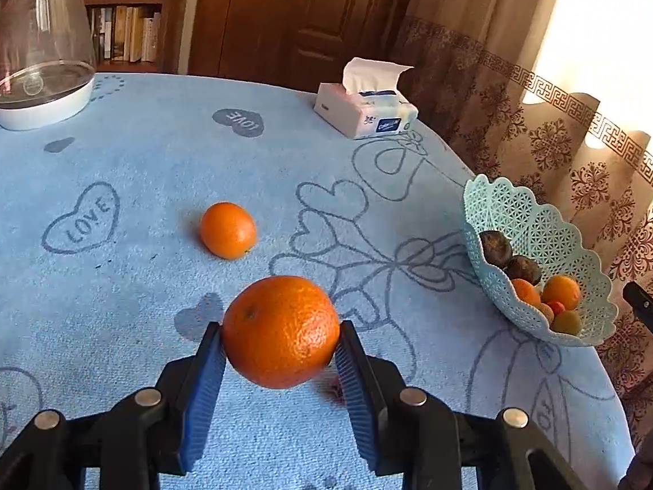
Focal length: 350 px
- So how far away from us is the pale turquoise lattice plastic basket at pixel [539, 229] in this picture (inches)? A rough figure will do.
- 13 inches
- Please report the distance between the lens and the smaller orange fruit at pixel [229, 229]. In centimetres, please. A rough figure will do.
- 23 centimetres
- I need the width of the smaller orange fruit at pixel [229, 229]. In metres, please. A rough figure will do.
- 0.04 metres
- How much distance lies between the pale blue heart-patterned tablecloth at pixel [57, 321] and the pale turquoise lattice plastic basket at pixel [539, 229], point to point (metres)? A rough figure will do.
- 0.47 metres
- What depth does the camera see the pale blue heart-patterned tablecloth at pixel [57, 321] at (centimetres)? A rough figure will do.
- 18 centimetres
